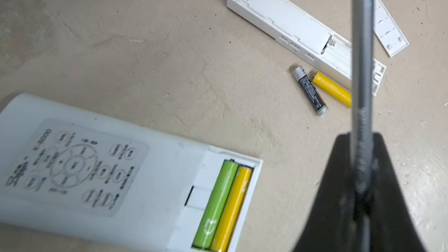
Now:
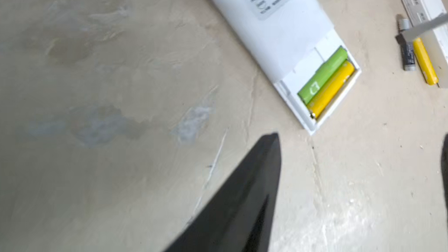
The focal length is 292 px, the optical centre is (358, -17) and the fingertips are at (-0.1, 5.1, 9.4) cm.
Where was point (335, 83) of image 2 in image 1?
[234, 201]
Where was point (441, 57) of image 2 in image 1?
[345, 79]
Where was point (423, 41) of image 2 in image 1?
[325, 74]
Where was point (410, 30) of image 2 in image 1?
[307, 75]
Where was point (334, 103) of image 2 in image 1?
[239, 219]
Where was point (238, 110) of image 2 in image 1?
out of view
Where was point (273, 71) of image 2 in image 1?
[152, 248]
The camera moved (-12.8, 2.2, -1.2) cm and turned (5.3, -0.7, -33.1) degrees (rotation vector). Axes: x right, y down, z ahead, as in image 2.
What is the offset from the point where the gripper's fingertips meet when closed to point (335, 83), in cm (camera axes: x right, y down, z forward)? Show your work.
Same point in image 1: (234, 201)
Lens distortion: small
Without the rotation = (234, 201) rotated by (-5.3, 0.7, 33.1) degrees = (119, 131)
Disparity in x = 119 - 335 = -216 px
Pixels from centre = 119 - 358 = -239 px
Depth = (focal length · move right - pixels from centre · move ahead) / disparity = (292 · (-12.8) - (-239) · (-1.2)) / (-216) = (-3737.6 - 286.8) / (-216) = -4024.4 / (-216) = 18.6 cm
Right of the camera ≈ -1.5 cm
Down from the camera ≈ 6.0 cm
From the fingertips = (right, down, depth) - fingertips = (-1.5, 6.0, 18.6) - (-0.1, 5.1, 9.4) = (-1.4, 0.9, 9.2) cm
Would the fingertips close on that exact spot? no
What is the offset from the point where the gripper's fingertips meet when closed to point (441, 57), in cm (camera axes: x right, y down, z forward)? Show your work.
Same point in image 1: (345, 79)
Lens distortion: small
Without the rotation = (345, 79) rotated by (-5.3, 0.7, 33.1) degrees = (288, 86)
Disparity in x = 288 - 441 = -153 px
Pixels from centre = 288 - 358 = -70 px
Depth = (focal length · move right - pixels from centre · move ahead) / disparity = (292 · (-12.8) - (-70) · (-1.2)) / (-153) = (-3737.6 - 84) / (-153) = -3821.6 / (-153) = 25.0 cm
Right of the camera ≈ 7.1 cm
Down from the camera ≈ 5.9 cm
From the fingertips = (right, down, depth) - fingertips = (7.1, 5.9, 25.0) - (-0.1, 5.1, 9.4) = (7.2, 0.8, 15.6) cm
Would the fingertips close on that exact spot? no
